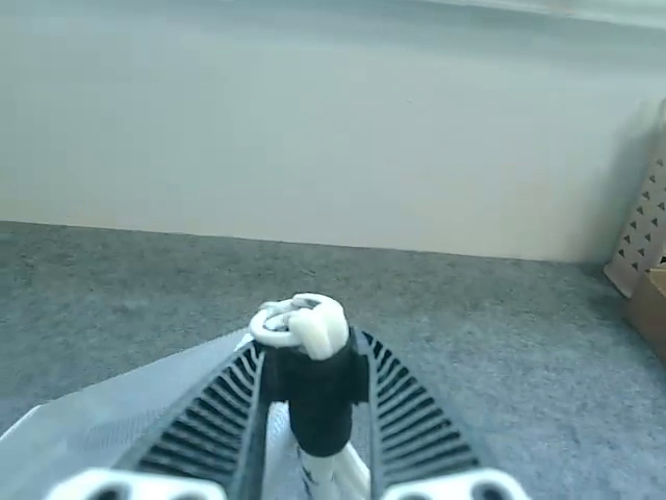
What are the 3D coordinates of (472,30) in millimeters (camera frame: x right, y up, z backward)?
(108, 186, -400)

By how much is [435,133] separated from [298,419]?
0.376 m

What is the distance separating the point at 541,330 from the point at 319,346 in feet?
1.151

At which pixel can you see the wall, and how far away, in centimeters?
[313,125], 44.0 centimeters

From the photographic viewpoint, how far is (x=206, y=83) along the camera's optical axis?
0.412 metres

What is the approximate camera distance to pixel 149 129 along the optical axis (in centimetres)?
43.1

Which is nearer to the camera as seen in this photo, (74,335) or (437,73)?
(74,335)

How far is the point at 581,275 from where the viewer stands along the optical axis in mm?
513

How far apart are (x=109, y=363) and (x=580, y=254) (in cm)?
48.1

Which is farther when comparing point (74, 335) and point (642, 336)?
point (642, 336)

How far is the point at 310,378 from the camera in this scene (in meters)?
0.116

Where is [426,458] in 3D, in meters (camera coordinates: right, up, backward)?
(0.014, -0.037, -0.083)

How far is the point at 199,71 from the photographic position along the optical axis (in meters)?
0.405

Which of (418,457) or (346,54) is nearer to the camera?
(418,457)

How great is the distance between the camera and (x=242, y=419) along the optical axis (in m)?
0.094

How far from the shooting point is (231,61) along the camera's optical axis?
40.4cm

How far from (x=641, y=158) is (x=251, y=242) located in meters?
0.407

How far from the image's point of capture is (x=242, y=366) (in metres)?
0.110
